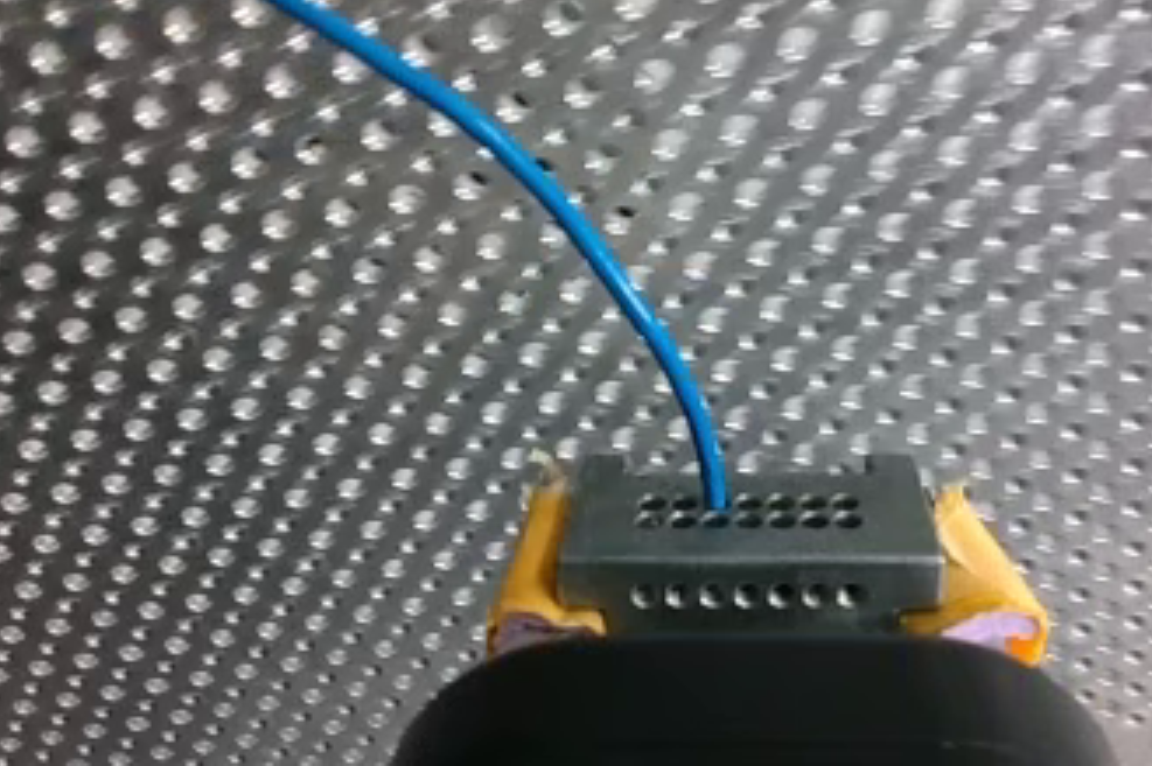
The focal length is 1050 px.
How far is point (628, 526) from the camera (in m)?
0.113
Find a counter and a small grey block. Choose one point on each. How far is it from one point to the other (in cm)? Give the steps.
Counter: pixel (1069, 278), depth: about 33.0 cm
Small grey block: pixel (754, 540), depth: about 11.0 cm
Difference across the image: about 11.4 cm
Depth difference = 33.0 - 11.0 = 22.0 cm
Distance = sqrt(difference across the image^2 + depth difference^2) = sqrt(11.4^2 + 22.0^2) = 24.8 cm
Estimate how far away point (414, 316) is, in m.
0.335
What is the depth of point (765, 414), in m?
0.357
